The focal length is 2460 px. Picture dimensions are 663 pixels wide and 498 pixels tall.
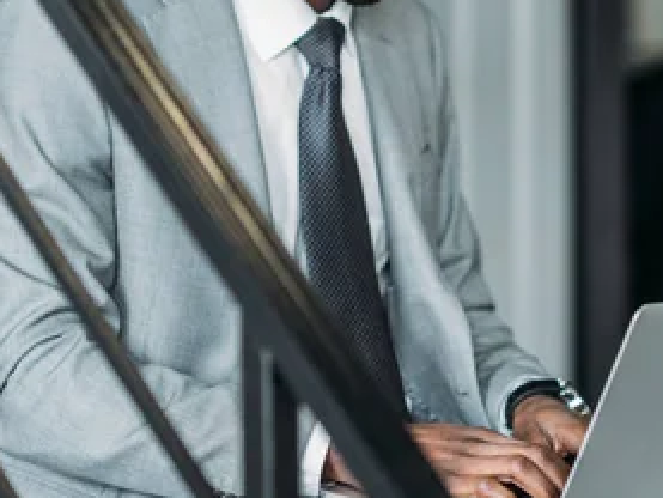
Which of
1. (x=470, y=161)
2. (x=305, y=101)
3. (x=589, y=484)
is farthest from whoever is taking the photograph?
(x=470, y=161)

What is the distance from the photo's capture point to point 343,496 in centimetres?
233

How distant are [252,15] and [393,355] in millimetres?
384

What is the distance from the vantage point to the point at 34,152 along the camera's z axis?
2.38m

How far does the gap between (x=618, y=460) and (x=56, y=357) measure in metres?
0.53

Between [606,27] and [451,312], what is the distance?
1499 millimetres

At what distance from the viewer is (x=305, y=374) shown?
1.58 metres

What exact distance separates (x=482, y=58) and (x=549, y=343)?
48 centimetres

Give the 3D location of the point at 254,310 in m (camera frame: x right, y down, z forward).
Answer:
(-0.05, 0.04, 1.62)

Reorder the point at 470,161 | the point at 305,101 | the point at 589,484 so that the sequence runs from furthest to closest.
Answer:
1. the point at 470,161
2. the point at 305,101
3. the point at 589,484

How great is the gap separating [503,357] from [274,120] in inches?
15.6

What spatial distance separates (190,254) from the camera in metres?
2.42

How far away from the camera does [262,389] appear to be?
164 centimetres

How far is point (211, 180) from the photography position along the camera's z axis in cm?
169

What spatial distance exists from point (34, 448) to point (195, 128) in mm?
690

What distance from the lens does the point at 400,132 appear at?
2.70 metres

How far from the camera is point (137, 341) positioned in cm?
243

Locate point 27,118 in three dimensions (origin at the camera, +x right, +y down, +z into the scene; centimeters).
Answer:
(-29, -12, 239)

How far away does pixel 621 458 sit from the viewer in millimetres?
2178

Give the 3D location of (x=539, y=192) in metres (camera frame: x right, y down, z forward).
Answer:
(0.34, -0.09, 4.02)

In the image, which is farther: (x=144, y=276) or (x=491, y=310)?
(x=491, y=310)

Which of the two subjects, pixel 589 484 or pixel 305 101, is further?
pixel 305 101

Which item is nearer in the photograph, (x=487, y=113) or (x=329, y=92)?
(x=329, y=92)
